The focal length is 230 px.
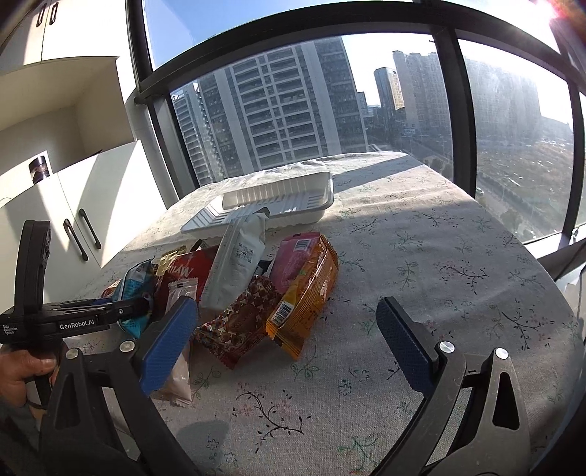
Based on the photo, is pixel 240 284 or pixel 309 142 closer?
pixel 240 284

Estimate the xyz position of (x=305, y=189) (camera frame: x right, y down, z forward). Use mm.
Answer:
(44, -99, 486)

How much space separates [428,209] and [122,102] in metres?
1.01

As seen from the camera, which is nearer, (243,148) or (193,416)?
(193,416)

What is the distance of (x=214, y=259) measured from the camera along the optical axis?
0.676 feet

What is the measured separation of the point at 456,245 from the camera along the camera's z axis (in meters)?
0.21

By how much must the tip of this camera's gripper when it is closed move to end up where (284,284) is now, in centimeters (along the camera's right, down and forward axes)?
(-0.2, 0.7, 6.7)

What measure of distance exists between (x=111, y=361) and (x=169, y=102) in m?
1.00

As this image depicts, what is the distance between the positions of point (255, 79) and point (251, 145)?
0.26 m

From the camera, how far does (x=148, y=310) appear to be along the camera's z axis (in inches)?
8.01

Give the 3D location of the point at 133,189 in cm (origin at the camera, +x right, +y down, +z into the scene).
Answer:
(-53.4, -16.2, 65.5)

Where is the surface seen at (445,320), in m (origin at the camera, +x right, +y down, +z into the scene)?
(0.128, 0.068, 0.138)

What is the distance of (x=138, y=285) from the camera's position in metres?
0.21

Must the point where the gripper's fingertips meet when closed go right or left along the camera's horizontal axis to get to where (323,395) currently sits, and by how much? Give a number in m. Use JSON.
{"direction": "right", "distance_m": 0.024}

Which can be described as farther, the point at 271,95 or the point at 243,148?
the point at 243,148

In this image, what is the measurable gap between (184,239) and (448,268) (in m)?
0.44

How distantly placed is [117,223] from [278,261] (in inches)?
25.17

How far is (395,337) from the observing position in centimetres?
8.4

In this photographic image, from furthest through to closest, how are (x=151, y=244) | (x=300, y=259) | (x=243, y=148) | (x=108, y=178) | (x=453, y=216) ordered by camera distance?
(x=243, y=148)
(x=108, y=178)
(x=151, y=244)
(x=453, y=216)
(x=300, y=259)

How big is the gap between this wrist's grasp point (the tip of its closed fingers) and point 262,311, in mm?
52

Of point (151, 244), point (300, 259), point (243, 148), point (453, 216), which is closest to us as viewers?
point (300, 259)

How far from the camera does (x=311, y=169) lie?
655 millimetres

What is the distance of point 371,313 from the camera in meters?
0.17

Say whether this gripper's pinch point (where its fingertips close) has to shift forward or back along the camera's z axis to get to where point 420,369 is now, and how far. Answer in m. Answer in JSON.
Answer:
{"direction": "back", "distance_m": 0.068}

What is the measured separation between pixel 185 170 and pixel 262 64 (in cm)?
52.2

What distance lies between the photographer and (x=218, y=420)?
0.378 feet

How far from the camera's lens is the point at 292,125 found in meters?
0.75
